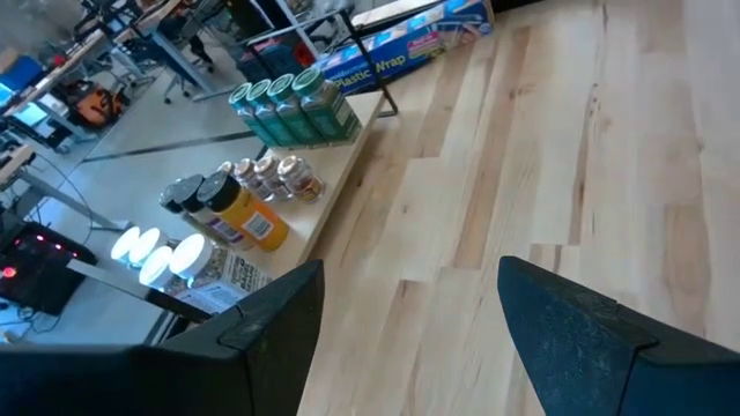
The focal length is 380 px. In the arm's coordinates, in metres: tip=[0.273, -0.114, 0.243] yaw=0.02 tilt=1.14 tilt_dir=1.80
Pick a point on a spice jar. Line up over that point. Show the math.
Spice jar: pixel (266, 168)
Spot straight below the gripper: below the image
Offset right in the image ≈ -0.234 m
Offset up in the image ≈ 0.318 m
Image right, in the arm's axes = (cos(yaw), sin(yaw)) = (cos(0.02), sin(0.02)) = (1.000, 0.020)
Image up, in the arm's axes = (-sin(yaw), cos(yaw)) = (-0.020, 1.000)
Move = offset right × image right + offset up × image up = -0.234 × (1.000, 0.020) + 0.318 × (-0.020, 1.000) = (-0.240, 0.313) m
Target = tip + move = (0.273, -0.114) + (-0.240, 0.313) = (0.033, 0.199) m
Distance to move = √((-0.240)² + 0.313²) = 0.394 m
Already lined up (within 0.02 m)? 0.394 ≥ 0.02, so no
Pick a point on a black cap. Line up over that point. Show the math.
Black cap: pixel (220, 190)
Spot straight below the gripper: below the image
Offset right in the image ≈ -0.241 m
Offset up in the image ≈ 0.236 m
Image right, in the arm's axes = (cos(yaw), sin(yaw)) = (cos(0.02), sin(0.02)) = (1.000, 0.020)
Image up, in the arm's axes = (-sin(yaw), cos(yaw)) = (-0.020, 1.000)
Move = offset right × image right + offset up × image up = -0.241 × (1.000, 0.020) + 0.236 × (-0.020, 1.000) = (-0.246, 0.231) m
Target = tip + move = (0.273, -0.114) + (-0.246, 0.231) = (0.027, 0.117) m
Distance to move = √((-0.246)² + 0.231²) = 0.337 m
Already lined up (within 0.02 m)? 0.337 ≥ 0.02, so no
